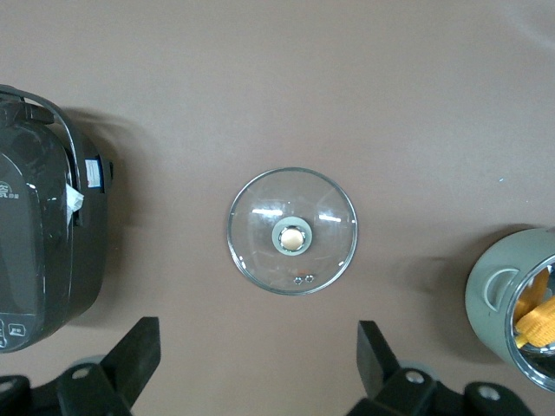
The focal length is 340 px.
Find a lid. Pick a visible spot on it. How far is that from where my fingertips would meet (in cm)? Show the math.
Where the fingertips would meet: pixel (259, 338), depth ≈ 16.4 cm
Lid: pixel (291, 223), depth ≈ 58.4 cm
Forward = object depth - fingertip depth = 58.4 - 16.4 = 42.0 cm
Right of the fingertips ≈ 3.0 cm
Down from the fingertips ≈ -4.2 cm
Distance = √(forward² + right² + down²) = √(42.0² + 3.0² + (-4.2)²) = 42.3 cm
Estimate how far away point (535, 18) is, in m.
0.57
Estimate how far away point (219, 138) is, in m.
0.61
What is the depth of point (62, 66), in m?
0.60
